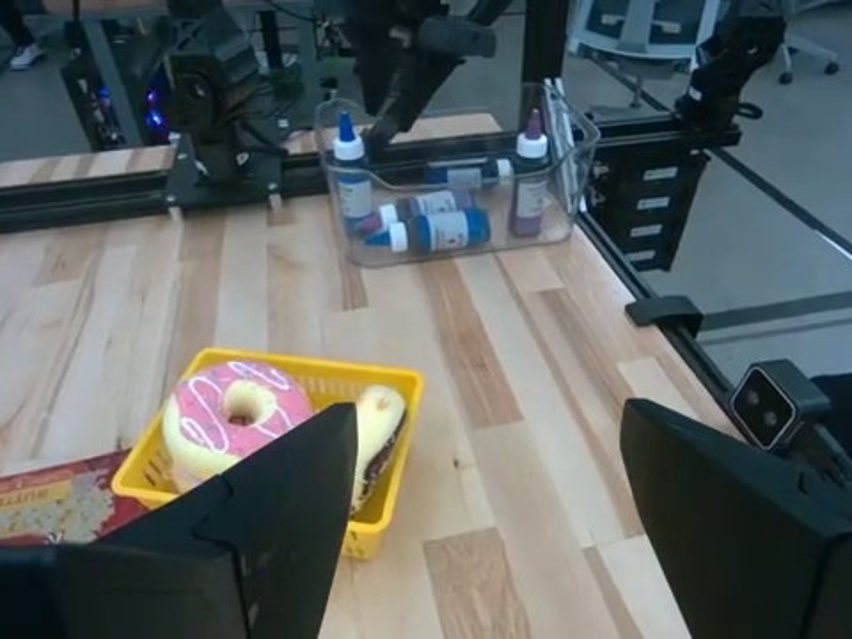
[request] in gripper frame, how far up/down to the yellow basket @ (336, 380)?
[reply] 107 millimetres down
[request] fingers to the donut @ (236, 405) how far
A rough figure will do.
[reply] 269 millimetres
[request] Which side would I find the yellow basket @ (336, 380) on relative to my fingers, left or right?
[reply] left
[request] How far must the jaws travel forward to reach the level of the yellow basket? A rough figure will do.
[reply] 244 millimetres
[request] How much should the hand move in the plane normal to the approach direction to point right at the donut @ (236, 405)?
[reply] 134 millimetres left and 106 millimetres down
